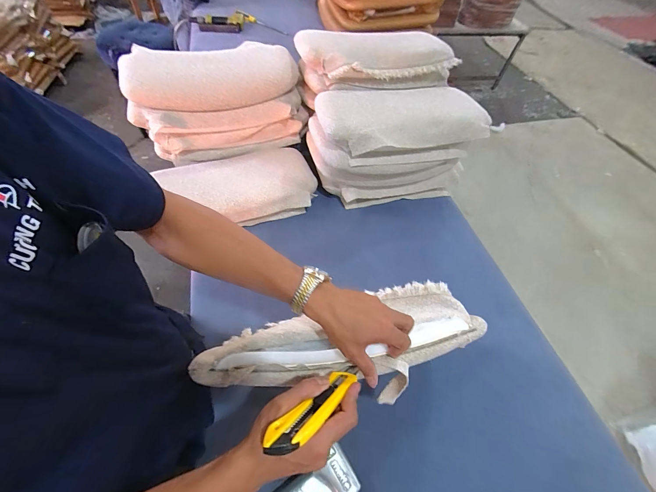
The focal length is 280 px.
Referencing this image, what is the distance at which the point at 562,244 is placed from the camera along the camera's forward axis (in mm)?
1749

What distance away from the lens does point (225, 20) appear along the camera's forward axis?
4.620 feet

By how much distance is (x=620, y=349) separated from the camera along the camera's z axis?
4.281 ft

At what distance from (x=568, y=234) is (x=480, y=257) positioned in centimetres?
154.9

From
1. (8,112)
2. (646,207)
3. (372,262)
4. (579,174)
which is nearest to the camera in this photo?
(8,112)

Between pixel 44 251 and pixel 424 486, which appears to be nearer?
pixel 44 251

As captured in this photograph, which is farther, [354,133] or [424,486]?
[354,133]

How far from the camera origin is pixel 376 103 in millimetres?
723

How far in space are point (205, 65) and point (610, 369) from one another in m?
2.005

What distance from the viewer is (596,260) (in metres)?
1.692

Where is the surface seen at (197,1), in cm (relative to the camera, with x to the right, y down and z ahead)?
(-69.9, -130.6, 151.4)

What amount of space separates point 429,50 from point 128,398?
977 mm

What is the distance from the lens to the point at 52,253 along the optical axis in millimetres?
204

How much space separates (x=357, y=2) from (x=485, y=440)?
4.442 feet

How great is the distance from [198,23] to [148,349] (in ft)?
5.542

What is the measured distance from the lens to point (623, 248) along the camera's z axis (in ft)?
5.648

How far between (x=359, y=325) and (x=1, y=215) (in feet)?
1.030

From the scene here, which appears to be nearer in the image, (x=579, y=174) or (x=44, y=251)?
(x=44, y=251)

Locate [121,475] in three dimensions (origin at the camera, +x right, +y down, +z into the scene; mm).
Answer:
(-198, 220, 273)

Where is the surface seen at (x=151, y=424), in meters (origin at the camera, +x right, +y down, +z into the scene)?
(-0.198, 0.200, 0.317)

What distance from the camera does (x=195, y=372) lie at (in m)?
0.367

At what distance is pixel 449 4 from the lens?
2.140m

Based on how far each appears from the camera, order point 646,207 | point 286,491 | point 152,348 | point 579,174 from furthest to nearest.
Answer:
1. point 579,174
2. point 646,207
3. point 286,491
4. point 152,348
